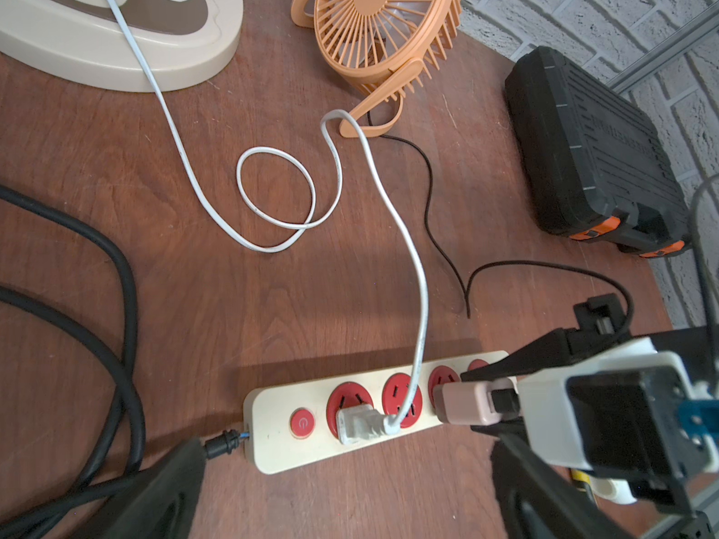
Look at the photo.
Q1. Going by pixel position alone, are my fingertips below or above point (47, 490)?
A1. above

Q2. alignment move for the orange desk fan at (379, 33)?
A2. right 1.0 inches and up 5.6 inches

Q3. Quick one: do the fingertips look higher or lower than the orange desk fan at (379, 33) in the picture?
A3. lower

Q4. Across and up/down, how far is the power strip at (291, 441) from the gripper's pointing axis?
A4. left 1.4 inches and down 3.2 inches

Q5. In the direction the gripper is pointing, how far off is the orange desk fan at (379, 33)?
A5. about 10.2 inches

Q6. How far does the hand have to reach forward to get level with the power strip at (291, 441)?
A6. about 2.3 inches

